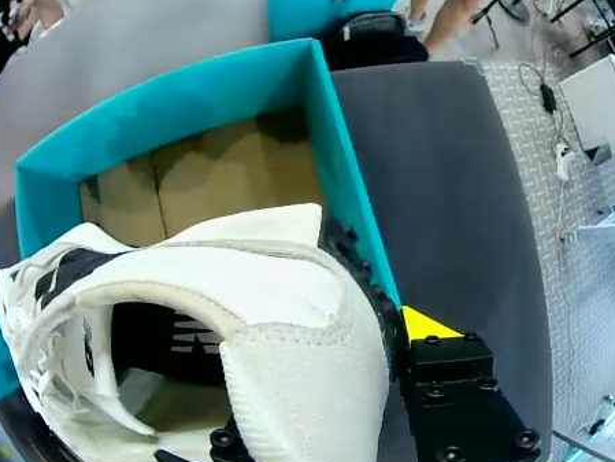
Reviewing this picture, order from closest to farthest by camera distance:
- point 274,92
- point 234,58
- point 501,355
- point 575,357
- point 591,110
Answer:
point 234,58 → point 274,92 → point 501,355 → point 591,110 → point 575,357

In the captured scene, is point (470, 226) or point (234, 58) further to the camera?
point (470, 226)

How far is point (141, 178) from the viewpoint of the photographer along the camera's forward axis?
33.3cm

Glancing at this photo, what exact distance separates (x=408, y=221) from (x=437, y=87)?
8.58 inches

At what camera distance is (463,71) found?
14.68 inches

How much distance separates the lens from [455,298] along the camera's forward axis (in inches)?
14.33

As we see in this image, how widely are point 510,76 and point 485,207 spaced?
59.52 inches

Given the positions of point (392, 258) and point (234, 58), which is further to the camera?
point (392, 258)

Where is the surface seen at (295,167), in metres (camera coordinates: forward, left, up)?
(0.346, 0.016, 0.076)

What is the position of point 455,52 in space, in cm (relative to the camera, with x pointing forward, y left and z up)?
(119.0, -75.6, 96.9)

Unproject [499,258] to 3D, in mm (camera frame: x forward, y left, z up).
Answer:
(369, -287, -49)

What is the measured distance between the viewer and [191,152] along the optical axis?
0.338 m

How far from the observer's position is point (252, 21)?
0.694m

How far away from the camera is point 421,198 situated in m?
0.365

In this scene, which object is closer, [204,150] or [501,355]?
[204,150]

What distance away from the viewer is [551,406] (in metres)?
0.376

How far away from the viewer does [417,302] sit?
361mm

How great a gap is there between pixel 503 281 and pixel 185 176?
18.84 inches

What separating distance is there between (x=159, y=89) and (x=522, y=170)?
1.603 metres

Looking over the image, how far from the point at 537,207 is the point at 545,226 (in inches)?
5.03

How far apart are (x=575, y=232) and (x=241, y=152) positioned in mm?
1709

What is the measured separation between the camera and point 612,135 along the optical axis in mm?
962

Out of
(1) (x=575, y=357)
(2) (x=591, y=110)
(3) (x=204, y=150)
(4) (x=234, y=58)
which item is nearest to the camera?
(4) (x=234, y=58)
